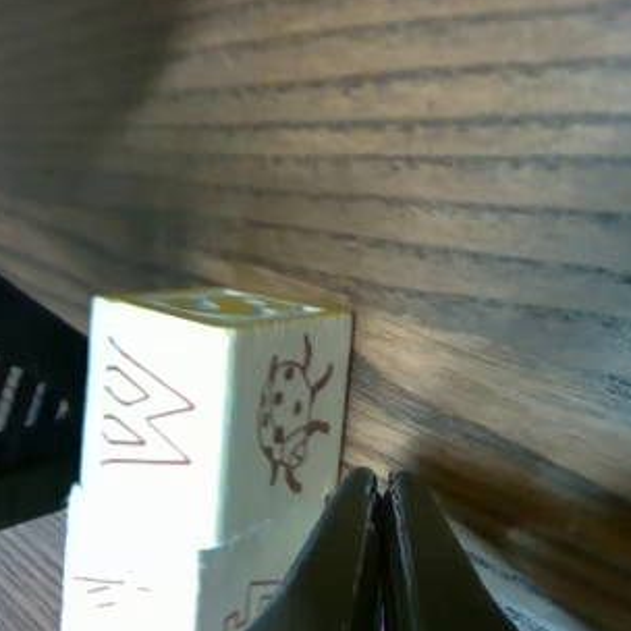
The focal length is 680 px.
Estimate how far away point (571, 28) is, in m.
0.09
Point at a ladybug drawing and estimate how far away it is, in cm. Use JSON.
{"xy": [287, 426], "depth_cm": 9.8}
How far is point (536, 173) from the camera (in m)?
0.09
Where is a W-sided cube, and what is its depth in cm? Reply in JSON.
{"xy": [212, 434], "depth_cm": 8.8}
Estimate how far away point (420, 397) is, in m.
0.10
